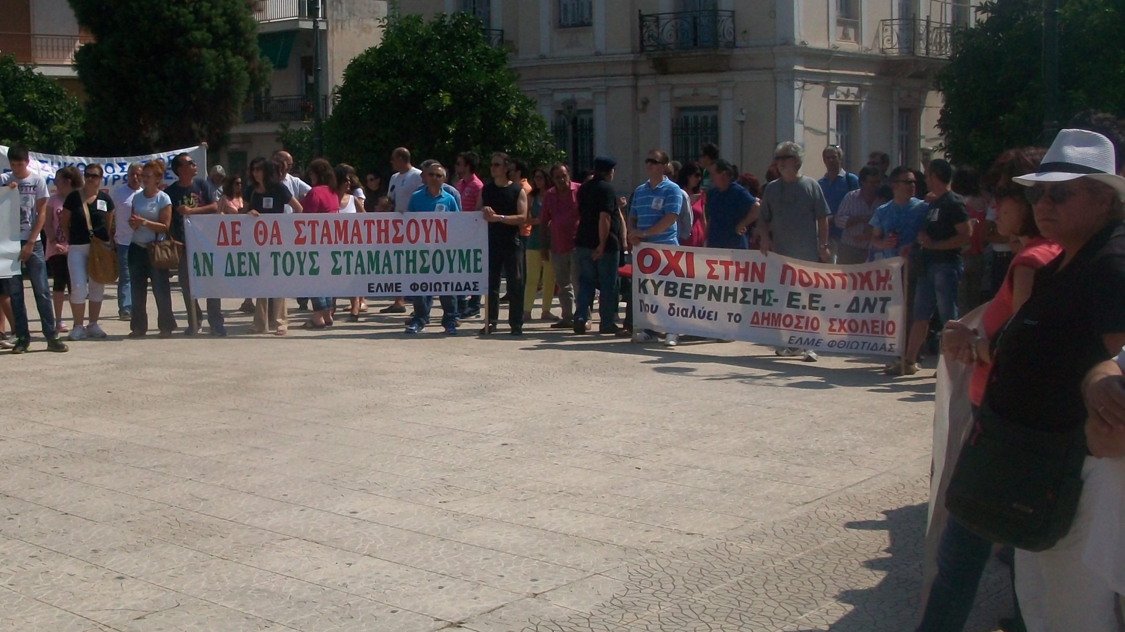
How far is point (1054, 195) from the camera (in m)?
3.57
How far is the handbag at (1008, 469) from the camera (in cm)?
350.0
